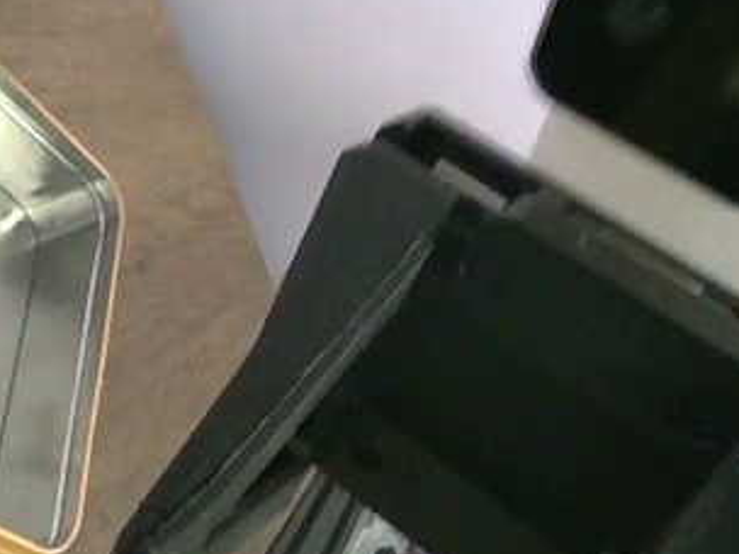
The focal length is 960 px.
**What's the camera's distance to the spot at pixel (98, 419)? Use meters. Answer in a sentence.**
The z-distance from the camera to the spot at pixel (98, 419) is 0.470 m.

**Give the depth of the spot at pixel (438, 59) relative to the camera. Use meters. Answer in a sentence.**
The range from the camera to the spot at pixel (438, 59) is 0.694 m.

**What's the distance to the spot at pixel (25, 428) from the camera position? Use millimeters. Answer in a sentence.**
Along the camera's viewing axis, the spot at pixel (25, 428) is 384 mm out.

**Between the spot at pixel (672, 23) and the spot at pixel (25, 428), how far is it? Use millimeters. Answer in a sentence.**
Taking depth into account, the spot at pixel (25, 428) and the spot at pixel (672, 23) are 327 mm apart.

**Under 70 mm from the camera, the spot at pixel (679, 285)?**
no

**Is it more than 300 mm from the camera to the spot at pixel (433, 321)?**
no

